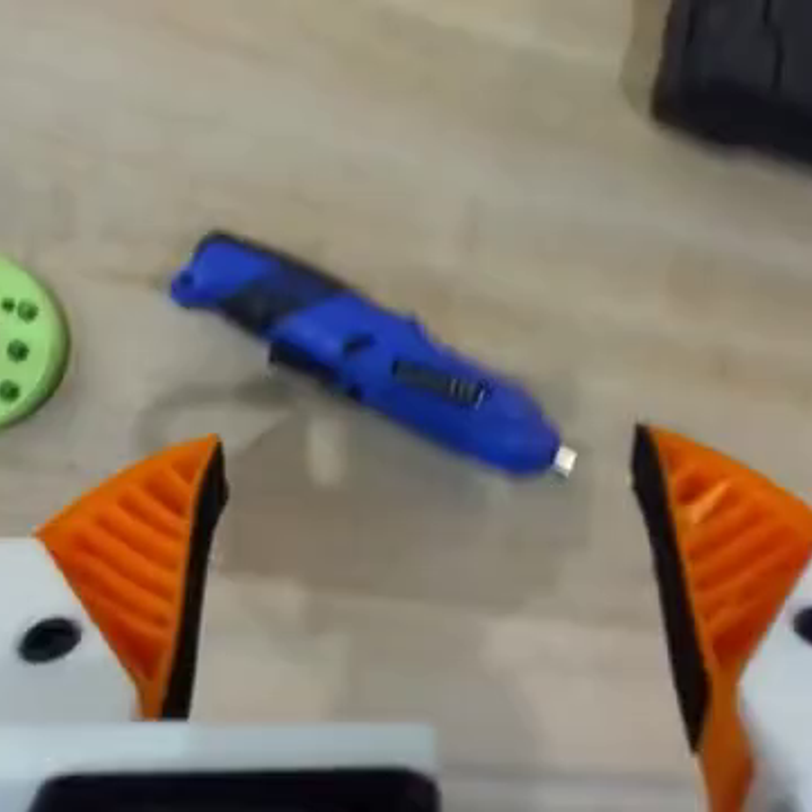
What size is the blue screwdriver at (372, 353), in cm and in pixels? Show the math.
Real size ~ 22.0 cm
Edges: (191, 263), (574, 455)
Apparent size = sqrt((574 - 191)**2 + (455 - 263)**2) = 428 px
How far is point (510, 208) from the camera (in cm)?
45.0
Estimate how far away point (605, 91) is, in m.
0.468
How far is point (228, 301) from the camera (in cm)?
38.2
